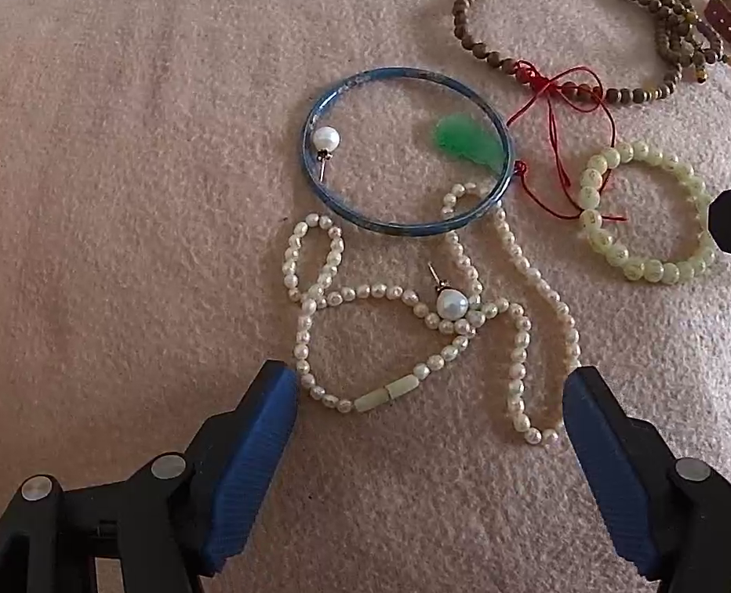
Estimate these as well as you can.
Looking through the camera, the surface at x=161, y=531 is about 64 mm away.
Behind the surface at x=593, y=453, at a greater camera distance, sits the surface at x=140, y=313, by 44 mm.
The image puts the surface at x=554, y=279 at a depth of 142 mm.
